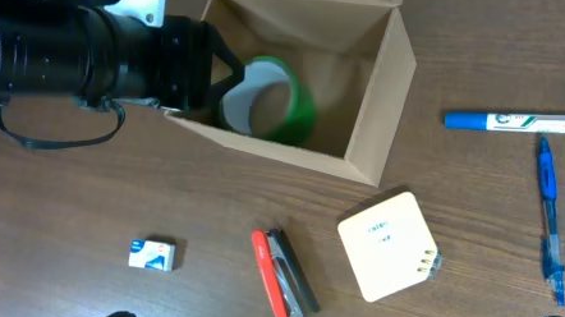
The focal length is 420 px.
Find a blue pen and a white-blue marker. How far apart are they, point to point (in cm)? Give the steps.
Blue pen: at (552, 261), depth ≈ 34.2 cm
White-blue marker: at (467, 120), depth ≈ 38.4 cm
Offset across the image ≈ 13.6 cm
Depth offset = 38.4 − 34.2 = 4.2 cm
Straight-line distance = √(offset across the image² + depth offset²) = √(13.6² + 4.2²) = 14.2 cm
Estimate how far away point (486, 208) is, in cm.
37.5
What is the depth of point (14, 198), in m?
0.581
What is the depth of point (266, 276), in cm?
40.9
